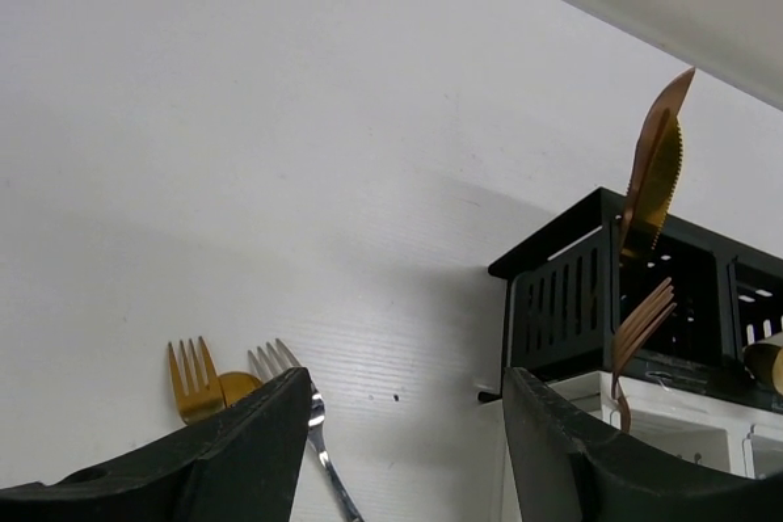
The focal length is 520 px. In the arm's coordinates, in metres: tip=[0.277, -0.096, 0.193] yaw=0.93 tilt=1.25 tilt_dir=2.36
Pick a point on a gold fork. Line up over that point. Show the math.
Gold fork: at (200, 399)
Where the gripper would land: (295, 441)
Offset right in the picture ~ -0.056 m
Offset up in the picture ~ 0.020 m
Picture right, in the arm's axes = (cos(yaw), sin(yaw)) = (cos(0.93), sin(0.93)) = (0.598, 0.802)
Picture up, in the arm's axes = (-sin(yaw), cos(yaw)) = (-0.802, 0.598)
Move = offset right * picture right + offset up * picture up = -0.056 * (0.598, 0.802) + 0.020 * (-0.802, 0.598) = (-0.050, -0.033) m
New position = tip + move = (0.277, -0.096) + (-0.050, -0.033) = (0.227, -0.129) m
Distance to move = sqrt((-0.050)**2 + (-0.033)**2) = 0.060 m
Lined up before the move (within 0.02 m)? 0.060 >= 0.02, so no
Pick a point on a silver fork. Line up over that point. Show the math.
Silver fork: at (276, 360)
Where the gripper would land: (295, 441)
Offset right in the picture ~ -0.016 m
Offset up in the picture ~ 0.049 m
Picture right, in the arm's axes = (cos(yaw), sin(yaw)) = (cos(0.93), sin(0.93)) = (0.598, 0.802)
Picture up, in the arm's axes = (-sin(yaw), cos(yaw)) = (-0.802, 0.598)
Move = offset right * picture right + offset up * picture up = -0.016 * (0.598, 0.802) + 0.049 * (-0.802, 0.598) = (-0.049, 0.016) m
New position = tip + move = (0.277, -0.096) + (-0.049, 0.016) = (0.228, -0.080) m
Distance to move = sqrt((-0.049)**2 + 0.016**2) = 0.052 m
Lined up before the move (within 0.02 m)? 0.052 >= 0.02, so no
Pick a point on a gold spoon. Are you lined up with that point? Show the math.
Gold spoon: at (777, 366)
Where the gripper would land: (295, 441)
Offset right in the picture ~ 0.224 m
Offset up in the picture ~ 0.032 m
Picture right, in the arm's axes = (cos(yaw), sin(yaw)) = (cos(0.93), sin(0.93)) = (0.598, 0.802)
Picture up, in the arm's axes = (-sin(yaw), cos(yaw)) = (-0.802, 0.598)
Move = offset right * picture right + offset up * picture up = 0.224 * (0.598, 0.802) + 0.032 * (-0.802, 0.598) = (0.108, 0.199) m
New position = tip + move = (0.277, -0.096) + (0.108, 0.199) = (0.385, 0.103) m
Distance to move = sqrt(0.108**2 + 0.199**2) = 0.226 m
Lined up (within 0.02 m)? 0.226 >= 0.02, so no
